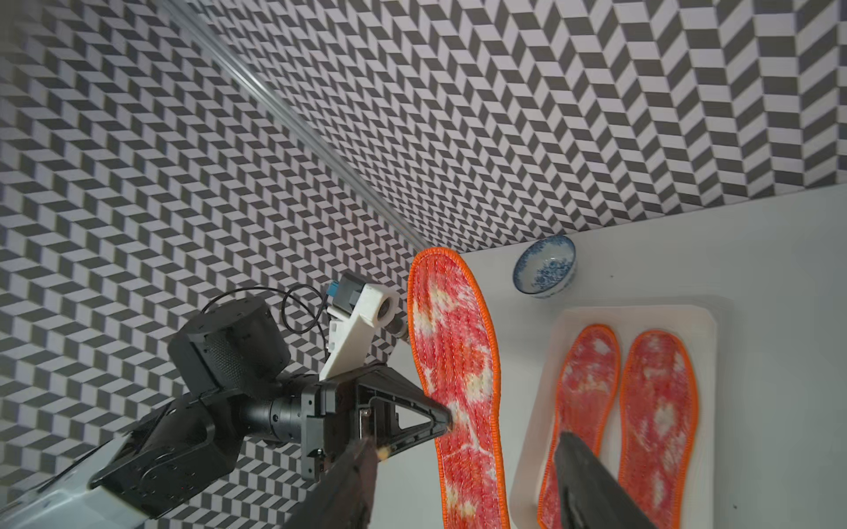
jaw tips to the shallow white plastic tray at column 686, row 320 forward along the tool axis (centimetres): 22.9
L/R offset from the jaws to the shallow white plastic tray (centimetres; count right as positive): 28.2
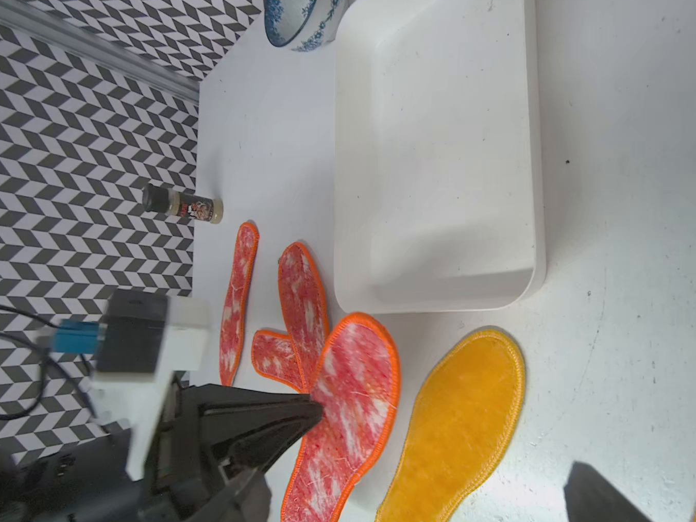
jaw tips to the shallow white plastic tray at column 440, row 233 forward along the tool axis (centimetres): 20.5
L/R offset from the jaws to the shallow white plastic tray (centimetres; positive means right): 3.9
